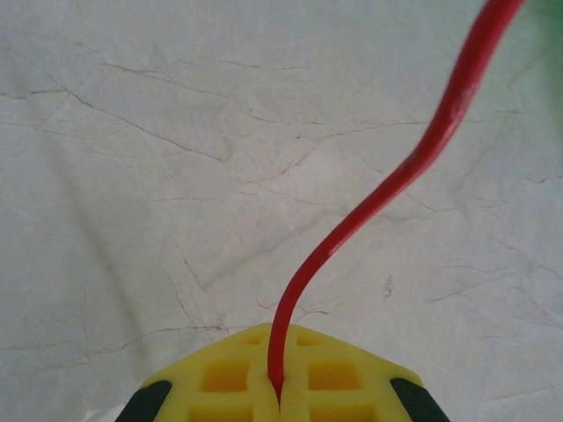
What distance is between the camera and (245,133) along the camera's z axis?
146 mm

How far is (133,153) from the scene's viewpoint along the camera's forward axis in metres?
0.126

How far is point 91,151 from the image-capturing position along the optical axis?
12.0 centimetres

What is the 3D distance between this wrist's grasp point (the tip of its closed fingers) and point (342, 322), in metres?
0.079

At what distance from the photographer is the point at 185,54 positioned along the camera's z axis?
13.6cm

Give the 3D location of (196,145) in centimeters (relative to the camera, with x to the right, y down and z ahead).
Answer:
(-3.2, -2.6, 13.7)

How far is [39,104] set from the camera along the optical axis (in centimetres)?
11.4

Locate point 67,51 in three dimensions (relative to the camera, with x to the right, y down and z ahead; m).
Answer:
(-0.072, -0.056, 0.118)

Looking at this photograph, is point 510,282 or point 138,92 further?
point 510,282

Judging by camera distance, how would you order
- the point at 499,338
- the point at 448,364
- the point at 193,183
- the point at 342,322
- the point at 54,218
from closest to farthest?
the point at 54,218 → the point at 193,183 → the point at 342,322 → the point at 448,364 → the point at 499,338

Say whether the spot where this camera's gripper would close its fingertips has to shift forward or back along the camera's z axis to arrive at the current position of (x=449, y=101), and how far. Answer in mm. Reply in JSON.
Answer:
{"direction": "back", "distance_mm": 53}

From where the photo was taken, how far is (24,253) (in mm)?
111

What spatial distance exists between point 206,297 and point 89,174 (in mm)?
62

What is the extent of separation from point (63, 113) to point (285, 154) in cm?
8.5

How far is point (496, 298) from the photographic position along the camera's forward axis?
214mm

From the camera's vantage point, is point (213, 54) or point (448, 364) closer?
point (213, 54)

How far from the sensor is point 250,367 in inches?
2.76

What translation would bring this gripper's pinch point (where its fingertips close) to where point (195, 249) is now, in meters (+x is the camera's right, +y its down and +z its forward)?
(-0.032, -0.021, 0.042)

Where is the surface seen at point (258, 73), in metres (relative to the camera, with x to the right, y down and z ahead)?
(-0.008, -0.060, 0.149)

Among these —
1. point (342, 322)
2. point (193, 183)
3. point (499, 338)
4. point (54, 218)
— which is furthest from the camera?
point (499, 338)

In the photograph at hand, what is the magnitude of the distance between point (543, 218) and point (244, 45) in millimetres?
234

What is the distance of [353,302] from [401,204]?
0.058 metres

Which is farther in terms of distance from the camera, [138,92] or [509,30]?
[509,30]

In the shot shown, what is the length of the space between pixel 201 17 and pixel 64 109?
0.214 ft

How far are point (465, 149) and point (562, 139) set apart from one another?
4.40 inches

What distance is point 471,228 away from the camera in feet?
0.676

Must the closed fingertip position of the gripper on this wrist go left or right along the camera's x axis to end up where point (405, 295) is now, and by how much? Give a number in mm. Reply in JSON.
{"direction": "right", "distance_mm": 67}
